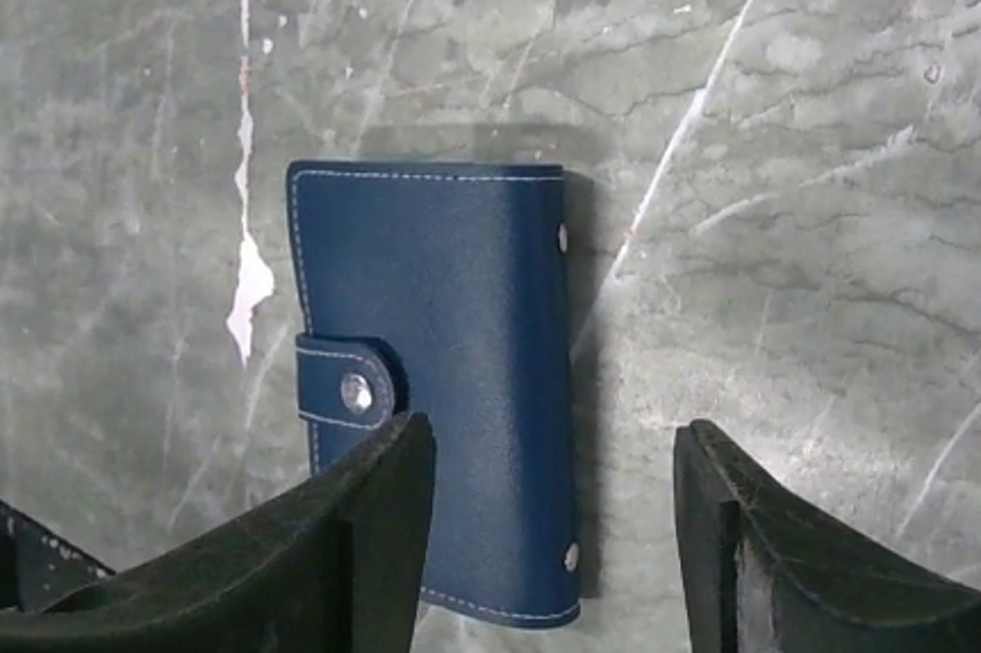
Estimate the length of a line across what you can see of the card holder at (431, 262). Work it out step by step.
Actual size ≈ 10.2 cm
Edges: (424, 164), (443, 605)
Apparent size = √((443 − 424)² + (605 − 164)²) = 441 px
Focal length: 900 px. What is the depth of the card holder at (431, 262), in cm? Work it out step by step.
Distance = focal length × actual size / apparent size = 900 × 10.2 / 441 = 20.8 cm
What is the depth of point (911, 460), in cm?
16.7
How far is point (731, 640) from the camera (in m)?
0.093
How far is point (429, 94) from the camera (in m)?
0.211
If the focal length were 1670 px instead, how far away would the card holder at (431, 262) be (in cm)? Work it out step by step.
Distance = focal length × actual size / apparent size = 1670 × 10.2 / 441 = 38.6 cm
